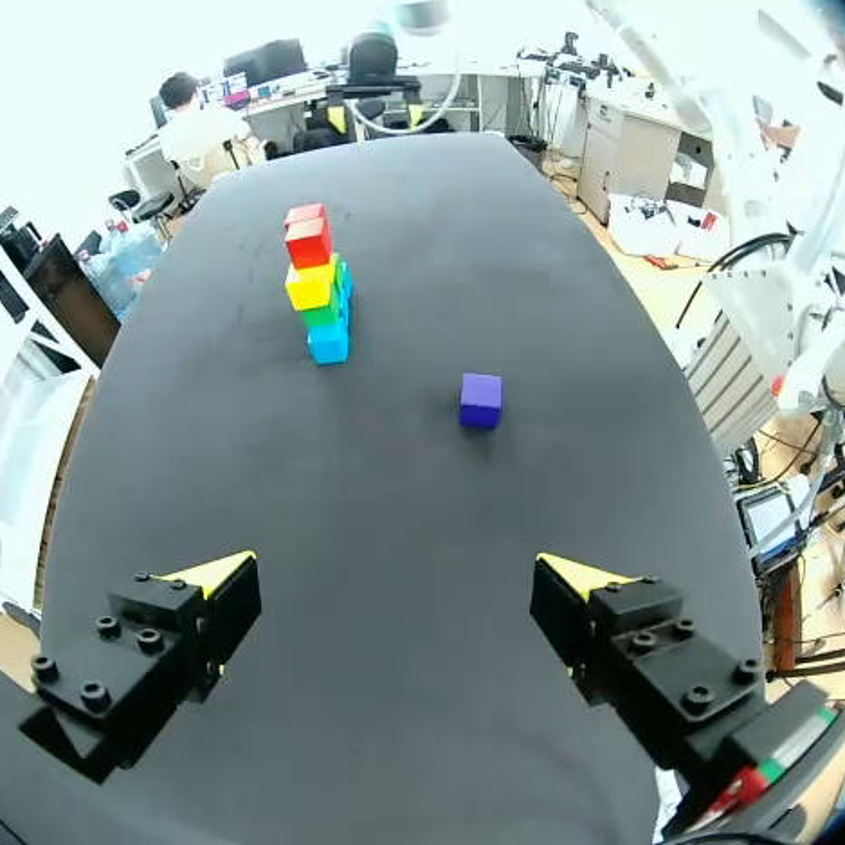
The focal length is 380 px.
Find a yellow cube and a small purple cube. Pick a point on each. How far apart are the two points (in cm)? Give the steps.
Yellow cube: pixel (310, 285), depth ≈ 28.4 cm
Small purple cube: pixel (481, 390), depth ≈ 28.0 cm
Gap in the image plane ≈ 15.7 cm
Depth gap = 28.4 - 28.0 = 0.4 cm
Straight-line distance = sqrt(gap in the image plane^2 + depth gap^2) = sqrt(15.7^2 + 0.4^2) = 15.7 cm
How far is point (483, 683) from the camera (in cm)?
19.8
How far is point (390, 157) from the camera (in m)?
0.620
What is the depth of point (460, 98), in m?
1.984
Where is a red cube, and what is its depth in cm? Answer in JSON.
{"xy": [307, 240], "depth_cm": 26.6}
